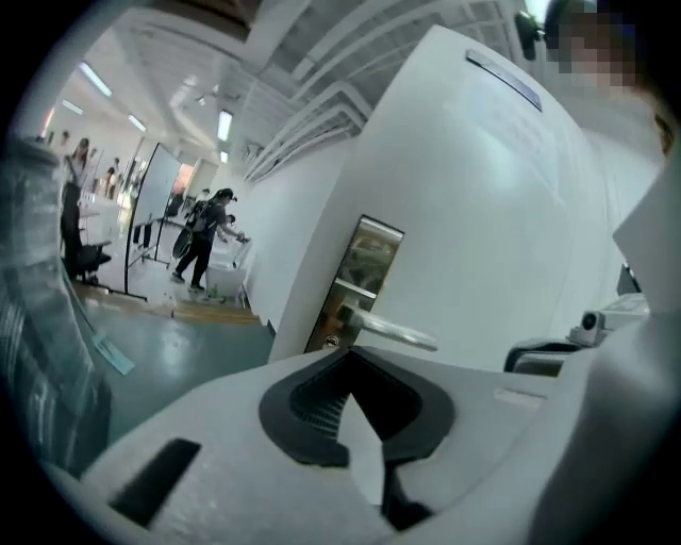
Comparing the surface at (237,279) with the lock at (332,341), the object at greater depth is the surface at (237,279).
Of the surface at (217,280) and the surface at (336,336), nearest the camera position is the surface at (336,336).
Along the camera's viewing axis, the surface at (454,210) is 19.3 centimeters out.
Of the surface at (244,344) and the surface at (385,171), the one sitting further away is the surface at (244,344).
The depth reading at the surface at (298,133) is 159.8 centimeters.
